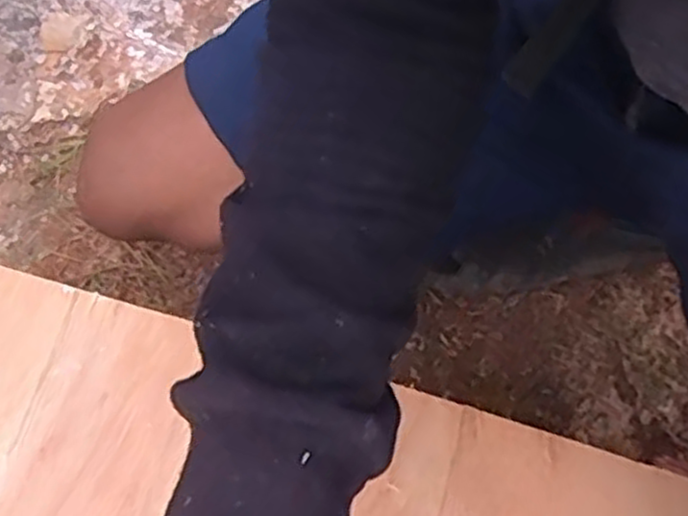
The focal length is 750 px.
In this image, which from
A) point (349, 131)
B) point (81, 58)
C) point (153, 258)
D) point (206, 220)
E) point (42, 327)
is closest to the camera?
point (349, 131)

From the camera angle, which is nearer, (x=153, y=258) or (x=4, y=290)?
(x=4, y=290)

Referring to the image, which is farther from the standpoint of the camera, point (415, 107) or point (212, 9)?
point (212, 9)

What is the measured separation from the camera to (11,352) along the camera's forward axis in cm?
40.0

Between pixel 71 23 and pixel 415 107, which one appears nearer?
pixel 415 107

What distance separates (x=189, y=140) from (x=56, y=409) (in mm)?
197

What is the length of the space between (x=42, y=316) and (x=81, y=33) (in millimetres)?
508

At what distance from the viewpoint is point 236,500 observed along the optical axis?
20.5 cm

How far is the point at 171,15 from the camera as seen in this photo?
825 millimetres

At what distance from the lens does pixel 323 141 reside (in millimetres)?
248

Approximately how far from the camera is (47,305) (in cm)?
42.0

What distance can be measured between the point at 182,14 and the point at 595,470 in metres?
0.640

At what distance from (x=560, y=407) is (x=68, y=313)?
1.284 feet

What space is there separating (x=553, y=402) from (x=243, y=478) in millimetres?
464

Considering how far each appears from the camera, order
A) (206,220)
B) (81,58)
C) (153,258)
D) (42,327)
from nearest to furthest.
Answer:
(42,327), (206,220), (153,258), (81,58)

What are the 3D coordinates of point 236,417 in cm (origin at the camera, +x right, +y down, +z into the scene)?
(-3.0, 4.4, 21.1)

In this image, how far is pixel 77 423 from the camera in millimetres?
383

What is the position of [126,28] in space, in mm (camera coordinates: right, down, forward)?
(-250, -265, 818)

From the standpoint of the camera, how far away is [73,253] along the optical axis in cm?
67.0

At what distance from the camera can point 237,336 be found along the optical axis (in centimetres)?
22.4

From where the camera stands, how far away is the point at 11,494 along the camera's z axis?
14.08 inches

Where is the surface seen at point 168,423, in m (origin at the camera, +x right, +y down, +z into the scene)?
(-0.091, 0.085, 0.388)

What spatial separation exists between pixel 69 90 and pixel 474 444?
1.917 ft
